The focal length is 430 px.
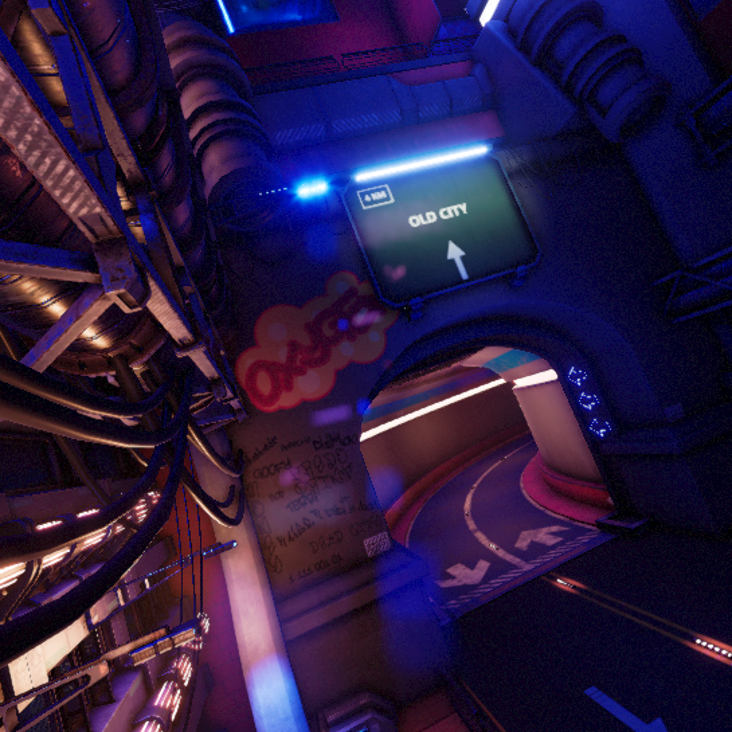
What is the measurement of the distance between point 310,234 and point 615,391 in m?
16.3

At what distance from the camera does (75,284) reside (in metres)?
3.36

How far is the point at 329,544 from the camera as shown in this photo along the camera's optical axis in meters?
15.3

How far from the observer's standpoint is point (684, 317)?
19573mm

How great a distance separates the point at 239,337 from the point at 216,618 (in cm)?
1048

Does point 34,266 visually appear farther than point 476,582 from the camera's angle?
No

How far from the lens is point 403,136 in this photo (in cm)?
2193

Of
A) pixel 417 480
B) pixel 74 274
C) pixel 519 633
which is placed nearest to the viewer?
pixel 74 274

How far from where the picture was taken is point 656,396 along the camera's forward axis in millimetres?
19391

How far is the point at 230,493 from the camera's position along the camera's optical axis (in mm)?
12561

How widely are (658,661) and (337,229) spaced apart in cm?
1797

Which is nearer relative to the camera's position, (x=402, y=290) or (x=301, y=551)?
(x=301, y=551)

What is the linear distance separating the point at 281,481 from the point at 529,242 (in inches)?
567

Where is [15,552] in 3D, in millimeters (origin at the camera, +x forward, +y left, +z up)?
(1840, 1534, -815)

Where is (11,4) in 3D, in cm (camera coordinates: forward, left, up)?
(328, 282, 288)

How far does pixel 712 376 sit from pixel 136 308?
24584mm

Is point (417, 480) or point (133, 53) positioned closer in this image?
point (133, 53)

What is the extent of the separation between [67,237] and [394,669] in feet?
53.5

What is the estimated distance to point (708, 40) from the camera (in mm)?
19998

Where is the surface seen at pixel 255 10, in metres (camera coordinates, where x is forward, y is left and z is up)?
(32.02, 8.41, 27.09)

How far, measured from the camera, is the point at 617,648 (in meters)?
14.0

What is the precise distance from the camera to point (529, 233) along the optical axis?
746 inches

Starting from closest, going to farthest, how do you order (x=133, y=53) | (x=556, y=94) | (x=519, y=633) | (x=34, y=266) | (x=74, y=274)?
(x=34, y=266) < (x=74, y=274) < (x=133, y=53) < (x=519, y=633) < (x=556, y=94)
